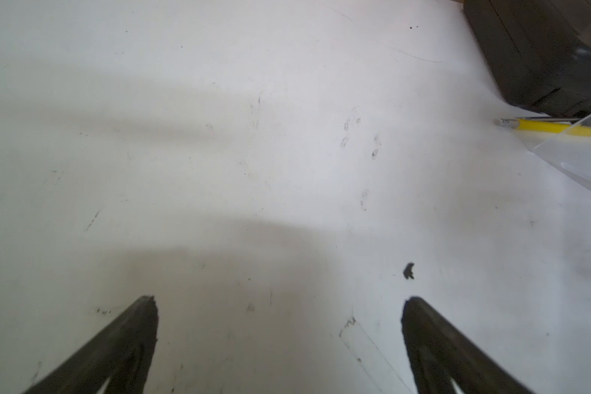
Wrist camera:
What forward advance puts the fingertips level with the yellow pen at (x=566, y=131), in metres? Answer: 0.174 metres forward.
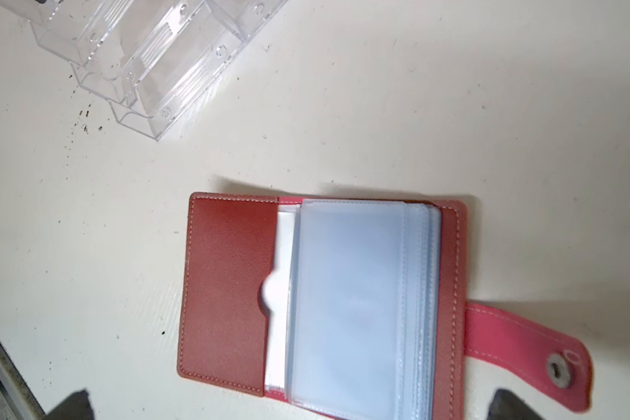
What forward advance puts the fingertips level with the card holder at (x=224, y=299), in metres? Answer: 0.111 metres forward.
